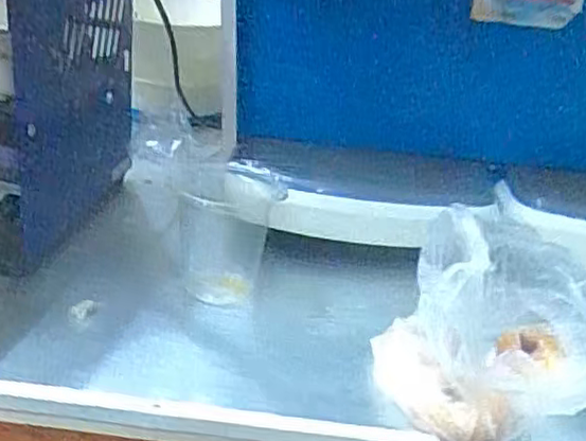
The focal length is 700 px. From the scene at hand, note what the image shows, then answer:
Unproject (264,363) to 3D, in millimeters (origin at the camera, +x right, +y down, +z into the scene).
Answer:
(-21, 105, 513)

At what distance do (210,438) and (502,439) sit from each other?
191mm

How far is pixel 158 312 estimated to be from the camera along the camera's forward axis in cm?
58.1

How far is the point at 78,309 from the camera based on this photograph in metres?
0.556

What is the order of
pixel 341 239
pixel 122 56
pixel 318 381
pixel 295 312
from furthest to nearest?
pixel 122 56
pixel 341 239
pixel 295 312
pixel 318 381

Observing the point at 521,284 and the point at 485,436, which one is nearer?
the point at 485,436

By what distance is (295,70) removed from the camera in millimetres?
586

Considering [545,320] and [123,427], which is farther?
[545,320]

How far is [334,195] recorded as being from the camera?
626 millimetres

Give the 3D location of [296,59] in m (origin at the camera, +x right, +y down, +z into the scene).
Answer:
(0.003, -0.126, 0.556)

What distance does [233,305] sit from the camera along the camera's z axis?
0.578m

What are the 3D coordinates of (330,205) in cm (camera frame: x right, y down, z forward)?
(3.3, -1.4, 62.6)

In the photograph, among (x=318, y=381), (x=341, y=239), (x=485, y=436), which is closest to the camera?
(x=485, y=436)

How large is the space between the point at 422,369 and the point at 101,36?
464 millimetres

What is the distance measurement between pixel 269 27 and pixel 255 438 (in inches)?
11.42

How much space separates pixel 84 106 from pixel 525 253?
0.484 metres

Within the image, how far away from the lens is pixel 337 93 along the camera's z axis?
652 millimetres

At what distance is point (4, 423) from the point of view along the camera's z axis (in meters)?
0.467

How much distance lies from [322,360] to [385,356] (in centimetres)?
4.7

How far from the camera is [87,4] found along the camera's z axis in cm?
71.0

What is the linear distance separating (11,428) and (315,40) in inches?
13.10

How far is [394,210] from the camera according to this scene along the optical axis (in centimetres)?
61.4

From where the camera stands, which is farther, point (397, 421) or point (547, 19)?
point (547, 19)
